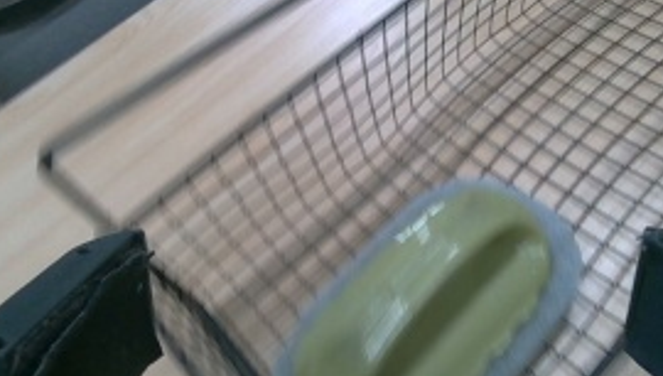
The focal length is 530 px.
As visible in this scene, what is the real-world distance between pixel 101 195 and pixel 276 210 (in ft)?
0.38

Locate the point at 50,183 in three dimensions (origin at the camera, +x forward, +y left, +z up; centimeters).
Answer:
(33.2, 17.5, 0.3)

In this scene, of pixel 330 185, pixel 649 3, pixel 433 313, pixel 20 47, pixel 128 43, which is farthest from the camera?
pixel 20 47

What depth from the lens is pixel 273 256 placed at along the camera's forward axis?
0.26m

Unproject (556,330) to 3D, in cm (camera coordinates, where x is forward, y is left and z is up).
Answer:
(21.2, -9.1, -5.8)

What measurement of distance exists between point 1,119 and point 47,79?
0.138 feet

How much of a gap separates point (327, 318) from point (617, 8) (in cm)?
24.4

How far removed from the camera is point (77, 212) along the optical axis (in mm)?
314

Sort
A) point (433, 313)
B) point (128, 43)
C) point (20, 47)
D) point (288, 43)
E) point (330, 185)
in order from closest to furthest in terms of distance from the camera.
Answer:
1. point (433, 313)
2. point (330, 185)
3. point (288, 43)
4. point (128, 43)
5. point (20, 47)

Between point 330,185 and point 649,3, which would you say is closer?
point 330,185

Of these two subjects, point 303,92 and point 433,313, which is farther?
point 303,92

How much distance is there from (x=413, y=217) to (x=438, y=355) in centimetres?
6.0

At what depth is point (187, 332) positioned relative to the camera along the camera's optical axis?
25.3 cm

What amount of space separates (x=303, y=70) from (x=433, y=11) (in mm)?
88

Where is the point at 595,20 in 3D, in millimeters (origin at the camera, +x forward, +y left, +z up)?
(301, -147, 93)

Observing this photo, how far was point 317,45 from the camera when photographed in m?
0.34

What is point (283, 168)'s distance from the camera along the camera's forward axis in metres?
0.29

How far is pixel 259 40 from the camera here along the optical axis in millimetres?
363

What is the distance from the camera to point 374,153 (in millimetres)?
284

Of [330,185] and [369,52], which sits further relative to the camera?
[369,52]

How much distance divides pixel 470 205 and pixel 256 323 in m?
0.11

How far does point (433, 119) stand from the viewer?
288mm

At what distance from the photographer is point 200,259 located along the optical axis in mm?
273
